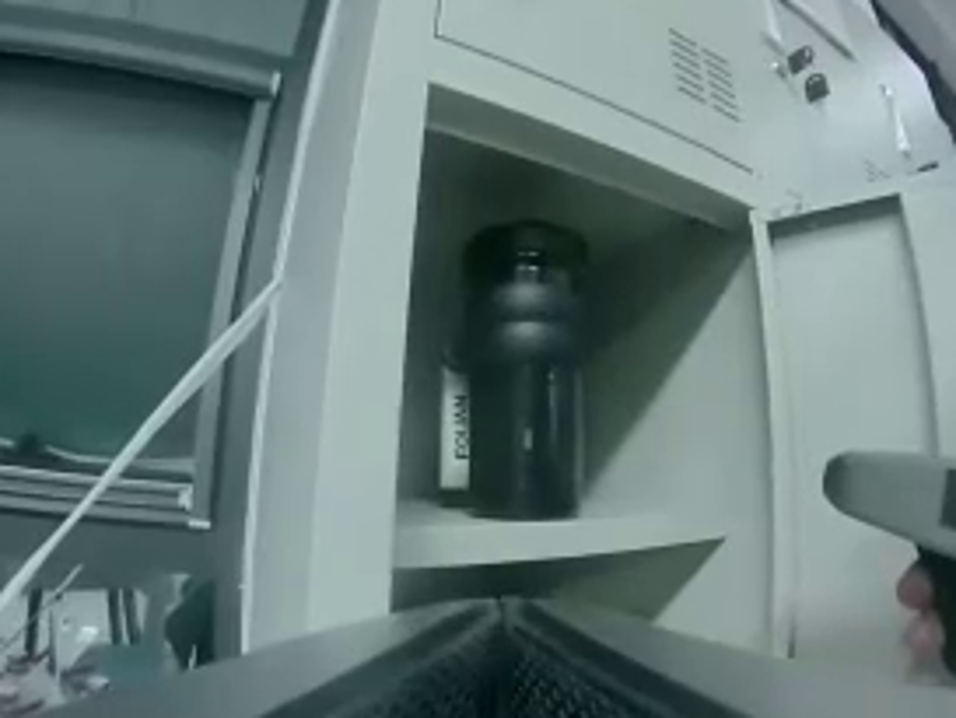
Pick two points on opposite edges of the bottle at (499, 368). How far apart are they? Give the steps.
Actual size ≈ 7.9 cm
Opposite edges: (453, 368), (579, 370)
Apparent size = sqrt((579 - 453)^2 + (370 - 368)^2) = 126 px
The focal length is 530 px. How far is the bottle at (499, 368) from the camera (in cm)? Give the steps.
Depth = focal length * actual size / apparent size = 530 * 7.9 / 126 = 33.2 cm
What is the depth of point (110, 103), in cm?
85.7
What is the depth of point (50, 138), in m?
0.81
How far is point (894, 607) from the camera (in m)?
0.26
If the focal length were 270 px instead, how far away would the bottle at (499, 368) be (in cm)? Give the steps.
Depth = focal length * actual size / apparent size = 270 * 7.9 / 126 = 16.9 cm
